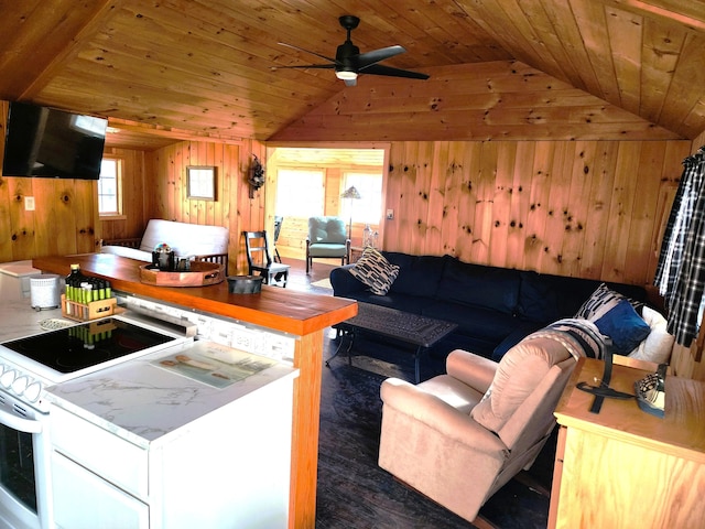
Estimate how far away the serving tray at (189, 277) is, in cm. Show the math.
Edges: (139, 274), (225, 274)
Real size ~ 36.2 cm
Apparent size = 225 - 139 = 86 px
Focal length ~ 480 px
Distance = focal length * real size / apparent size = 480 * 36.2 / 86 = 202.0 cm
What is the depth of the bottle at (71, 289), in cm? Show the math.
Edges: (75, 263), (69, 310)
Real size ~ 21.1 cm
Apparent size = sqrt((75 - 69)**2 + (310 - 263)**2) = 47 px
Distance = focal length * real size / apparent size = 480 * 21.1 / 47 = 215.5 cm
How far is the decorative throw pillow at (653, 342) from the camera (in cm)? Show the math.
Edges: (656, 310), (641, 361)
Real size ~ 30.7 cm
Apparent size = sqrt((656 - 641)**2 + (361 - 310)**2) = 53 px
Distance = focal length * real size / apparent size = 480 * 30.7 / 53 = 278.0 cm
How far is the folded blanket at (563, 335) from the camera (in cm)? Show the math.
Edges: (527, 335), (604, 353)
Real size ~ 32.3 cm
Apparent size = sqrt((604 - 527)**2 + (353 - 335)**2) = 79 px
Distance = focal length * real size / apparent size = 480 * 32.3 / 79 = 196.3 cm
